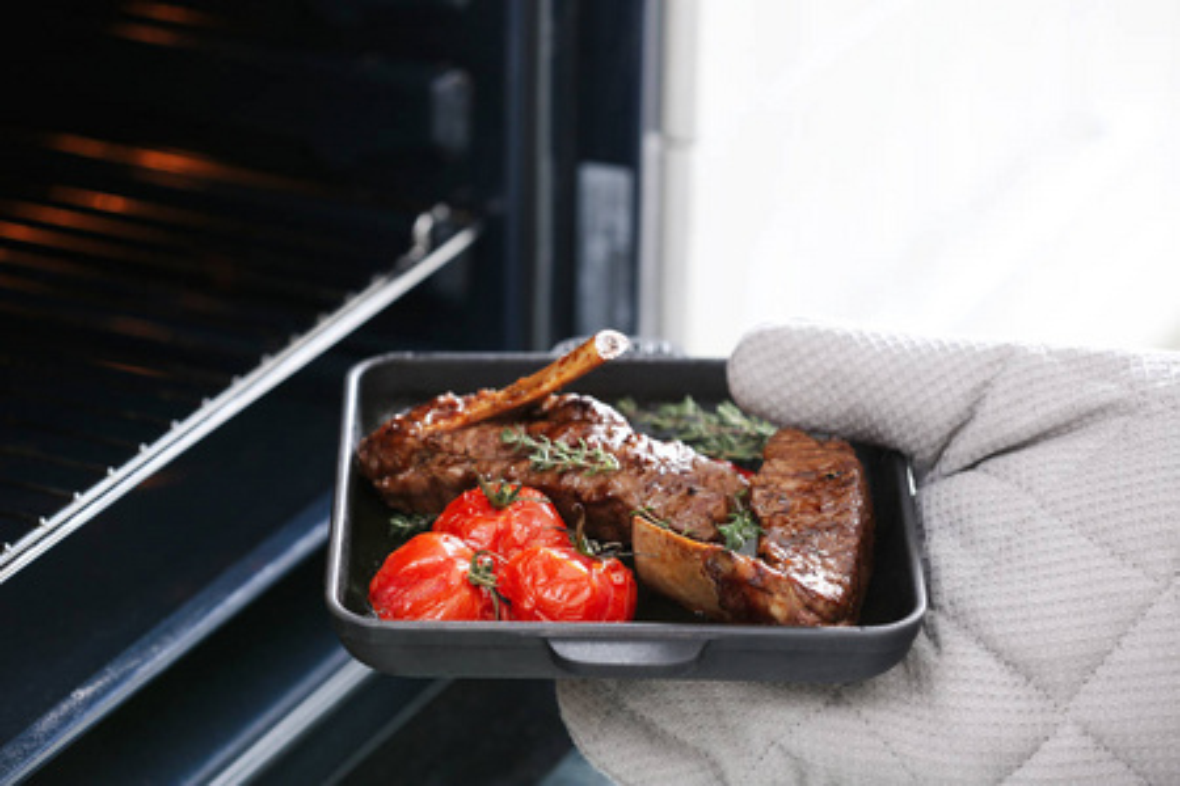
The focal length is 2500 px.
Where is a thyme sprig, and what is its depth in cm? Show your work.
Pixel: (704, 428)
Edges: (617, 407), (767, 438)
Apparent size = √((767 − 617)² + (438 − 407)²) = 153 px
Actual size ≈ 7.7 cm
Depth = focal length × actual size / apparent size = 2500 × 7.7 / 153 = 125.8 cm
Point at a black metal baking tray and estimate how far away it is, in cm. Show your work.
Pixel: (656, 617)
Edges: (336, 506), (919, 617)
Apparent size = √((919 − 336)² + (617 − 506)²) = 593 px
Actual size ≈ 25.2 cm
Depth = focal length × actual size / apparent size = 2500 × 25.2 / 593 = 106.2 cm
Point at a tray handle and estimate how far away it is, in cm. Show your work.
Pixel: (625, 656)
Edges: (551, 656), (698, 658)
Apparent size = √((698 − 551)² + (658 − 656)²) = 147 px
Actual size ≈ 6.2 cm
Depth = focal length × actual size / apparent size = 2500 × 6.2 / 147 = 105.4 cm
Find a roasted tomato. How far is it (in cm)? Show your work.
Pixel: (567, 585)
Edges: (499, 577), (635, 593)
Apparent size = √((635 − 499)² + (593 − 577)²) = 137 px
Actual size ≈ 6.0 cm
Depth = focal length × actual size / apparent size = 2500 × 6.0 / 137 = 109.5 cm
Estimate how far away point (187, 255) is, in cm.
169.8
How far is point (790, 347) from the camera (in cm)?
121.3
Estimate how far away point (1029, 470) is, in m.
1.179
